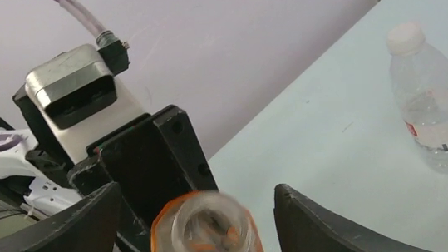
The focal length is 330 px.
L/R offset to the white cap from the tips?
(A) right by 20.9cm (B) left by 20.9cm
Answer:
A
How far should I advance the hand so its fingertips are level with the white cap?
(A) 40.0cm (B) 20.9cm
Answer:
B
